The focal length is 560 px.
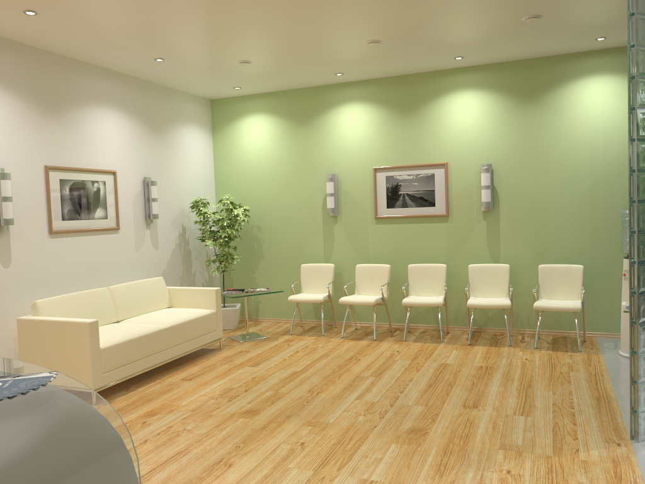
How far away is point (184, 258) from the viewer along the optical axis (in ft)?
25.5

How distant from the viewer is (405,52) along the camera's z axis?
20.6 feet

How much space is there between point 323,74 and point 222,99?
6.43 ft

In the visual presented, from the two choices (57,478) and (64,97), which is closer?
(57,478)

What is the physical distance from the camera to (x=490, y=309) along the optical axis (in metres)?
7.09

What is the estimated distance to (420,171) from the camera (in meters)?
7.31

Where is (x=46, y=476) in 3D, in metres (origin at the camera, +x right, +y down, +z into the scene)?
(-0.52, 0.44, 1.05)

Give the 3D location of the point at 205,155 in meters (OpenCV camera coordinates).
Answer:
(-1.74, -1.27, 8.28)

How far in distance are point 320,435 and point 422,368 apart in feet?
6.10

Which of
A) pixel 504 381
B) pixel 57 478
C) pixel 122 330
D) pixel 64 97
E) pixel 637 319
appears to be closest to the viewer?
pixel 57 478

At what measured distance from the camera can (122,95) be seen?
6694 millimetres

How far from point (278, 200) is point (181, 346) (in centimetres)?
289

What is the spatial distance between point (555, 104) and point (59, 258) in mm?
5858

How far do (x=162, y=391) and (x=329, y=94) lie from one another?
4.54m

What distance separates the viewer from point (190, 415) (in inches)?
178

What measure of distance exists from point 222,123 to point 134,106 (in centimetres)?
172

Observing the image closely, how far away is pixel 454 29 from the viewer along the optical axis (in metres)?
5.52

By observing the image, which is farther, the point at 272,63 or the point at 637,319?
the point at 272,63

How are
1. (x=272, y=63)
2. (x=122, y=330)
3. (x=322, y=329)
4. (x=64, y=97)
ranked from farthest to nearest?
(x=322, y=329)
(x=272, y=63)
(x=64, y=97)
(x=122, y=330)

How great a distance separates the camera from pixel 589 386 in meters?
4.89

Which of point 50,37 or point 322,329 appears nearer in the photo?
point 50,37

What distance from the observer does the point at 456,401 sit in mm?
4622

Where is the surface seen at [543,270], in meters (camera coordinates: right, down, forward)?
(2.63, 0.33, 6.63)
